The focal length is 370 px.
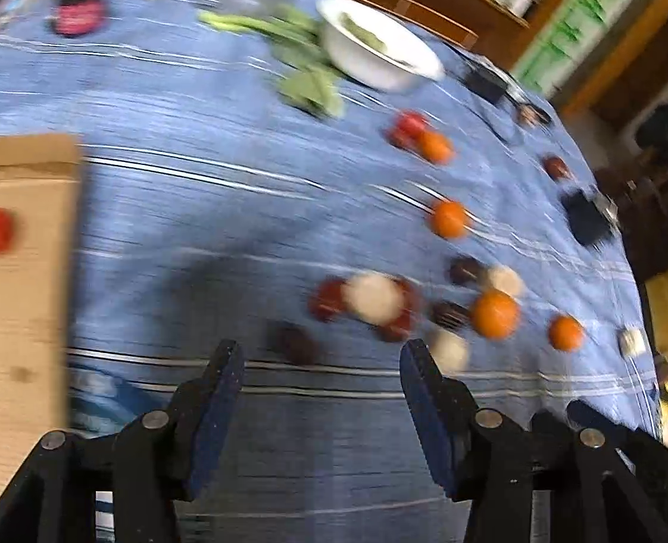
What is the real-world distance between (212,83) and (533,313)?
360mm

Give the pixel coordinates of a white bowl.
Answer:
[378, 47]

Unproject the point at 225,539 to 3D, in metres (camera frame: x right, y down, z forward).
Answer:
(-0.055, 0.140, 0.147)

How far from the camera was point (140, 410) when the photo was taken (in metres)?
0.163

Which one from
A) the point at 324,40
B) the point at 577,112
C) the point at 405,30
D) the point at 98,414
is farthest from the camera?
the point at 577,112

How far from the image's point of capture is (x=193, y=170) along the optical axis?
23.9 cm

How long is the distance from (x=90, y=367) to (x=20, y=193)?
5.26 inches

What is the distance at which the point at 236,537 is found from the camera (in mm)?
149

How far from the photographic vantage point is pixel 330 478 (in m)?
0.183

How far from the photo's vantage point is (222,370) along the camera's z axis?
9.9cm

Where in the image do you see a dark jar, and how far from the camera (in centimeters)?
(77, 15), 23.7 centimeters

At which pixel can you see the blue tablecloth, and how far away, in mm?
(205, 208), 230 mm

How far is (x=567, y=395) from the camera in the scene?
27.5 centimetres

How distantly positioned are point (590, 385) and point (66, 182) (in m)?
0.484

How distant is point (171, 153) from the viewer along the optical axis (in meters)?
0.238

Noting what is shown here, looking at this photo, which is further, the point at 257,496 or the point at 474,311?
the point at 474,311

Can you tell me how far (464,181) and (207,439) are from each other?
0.335 meters

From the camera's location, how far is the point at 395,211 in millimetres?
291

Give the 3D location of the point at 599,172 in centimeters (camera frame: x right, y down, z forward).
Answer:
(236.4, -83.7, 254.0)

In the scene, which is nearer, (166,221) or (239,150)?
(166,221)
